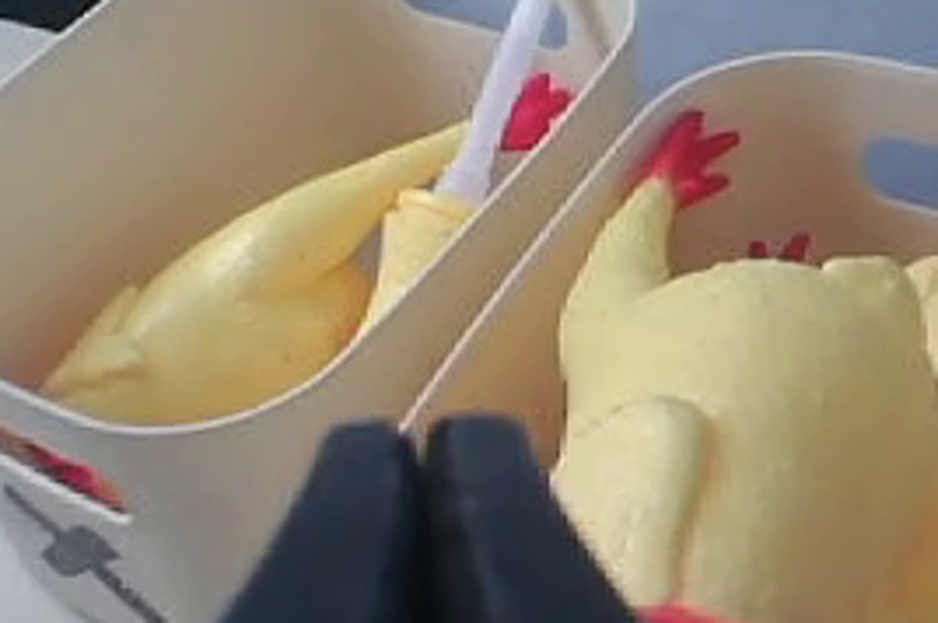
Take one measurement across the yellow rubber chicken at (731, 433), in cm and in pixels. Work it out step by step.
True size ≈ 9.6 cm
Edges: (560, 317), (901, 550)
Size in the image = √((901 − 560)² + (550 − 317)²) = 413 px
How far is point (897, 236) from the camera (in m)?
0.55
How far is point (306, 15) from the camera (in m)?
0.67
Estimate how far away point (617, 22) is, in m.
0.57
